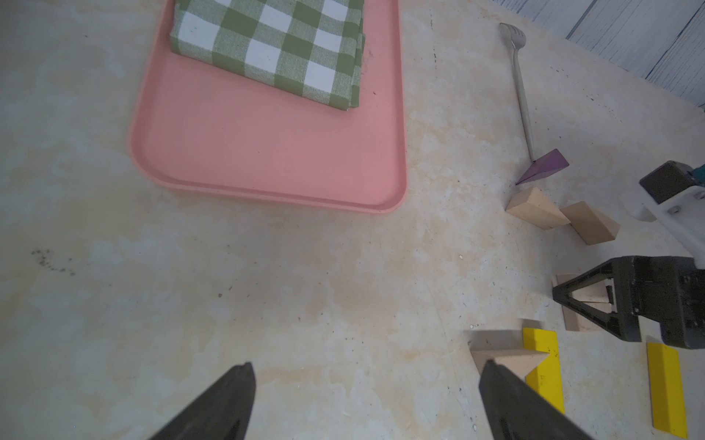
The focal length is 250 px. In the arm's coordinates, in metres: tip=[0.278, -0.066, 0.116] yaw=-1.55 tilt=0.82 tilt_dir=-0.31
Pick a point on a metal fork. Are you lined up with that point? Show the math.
Metal fork: pixel (520, 83)
Spot straight below the gripper: (312, 337)
Error right in the picture ≈ 0.279 m
Error up in the picture ≈ 0.306 m
Picture right, in the arm's axes = (cos(yaw), sin(yaw)) = (cos(-1.55), sin(-1.55)) = (0.021, -1.000)
Picture up, in the arm's axes = (-sin(yaw), cos(yaw)) = (1.000, 0.021)
Move = error right × picture right + error up × picture up = 0.279 × (0.021, -1.000) + 0.306 × (1.000, 0.021) = (0.312, -0.273) m
New position = tip + move = (0.278, -0.066) + (0.312, -0.273) = (0.590, -0.339) m
Distance to move = √(0.312² + (-0.273)²) = 0.415 m
Lined up (within 0.02 m)? 0.415 ≥ 0.02, so no
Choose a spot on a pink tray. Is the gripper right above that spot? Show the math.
Pink tray: pixel (267, 153)
Spot straight below the gripper: (312, 337)
Error right in the picture ≈ -0.046 m
Error up in the picture ≈ 0.139 m
Picture right, in the arm's axes = (cos(yaw), sin(yaw)) = (cos(-1.55), sin(-1.55)) = (0.021, -1.000)
Picture up, in the arm's axes = (-sin(yaw), cos(yaw)) = (1.000, 0.021)
Move = error right × picture right + error up × picture up = -0.046 × (0.021, -1.000) + 0.139 × (1.000, 0.021) = (0.138, 0.049) m
New position = tip + move = (0.278, -0.066) + (0.138, 0.049) = (0.416, -0.017) m
Distance to move = √(0.138² + 0.049²) = 0.146 m
Lined up (within 0.02 m)? 0.146 ≥ 0.02, so no
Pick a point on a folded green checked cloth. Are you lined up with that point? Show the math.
Folded green checked cloth: pixel (274, 46)
Spot straight below the gripper: (312, 337)
Error right in the picture ≈ -0.048 m
Error up in the picture ≈ 0.227 m
Picture right, in the arm's axes = (cos(yaw), sin(yaw)) = (cos(-1.55), sin(-1.55)) = (0.021, -1.000)
Picture up, in the arm's axes = (-sin(yaw), cos(yaw)) = (1.000, 0.021)
Move = error right × picture right + error up × picture up = -0.048 × (0.021, -1.000) + 0.227 × (1.000, 0.021) = (0.226, 0.053) m
New position = tip + move = (0.278, -0.066) + (0.226, 0.053) = (0.504, -0.013) m
Distance to move = √(0.226² + 0.053²) = 0.232 m
Lined up (within 0.02 m)? 0.232 ≥ 0.02, so no
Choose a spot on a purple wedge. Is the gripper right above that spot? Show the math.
Purple wedge: pixel (543, 167)
Spot straight below the gripper: (312, 337)
Error right in the picture ≈ 0.264 m
Error up in the picture ≈ 0.171 m
Picture right, in the arm's axes = (cos(yaw), sin(yaw)) = (cos(-1.55), sin(-1.55)) = (0.021, -1.000)
Picture up, in the arm's axes = (-sin(yaw), cos(yaw)) = (1.000, 0.021)
Move = error right × picture right + error up × picture up = 0.264 × (0.021, -1.000) + 0.171 × (1.000, 0.021) = (0.177, -0.260) m
New position = tip + move = (0.278, -0.066) + (0.177, -0.260) = (0.455, -0.326) m
Distance to move = √(0.177² + (-0.260)²) = 0.315 m
Lined up (within 0.02 m)? 0.315 ≥ 0.02, so no
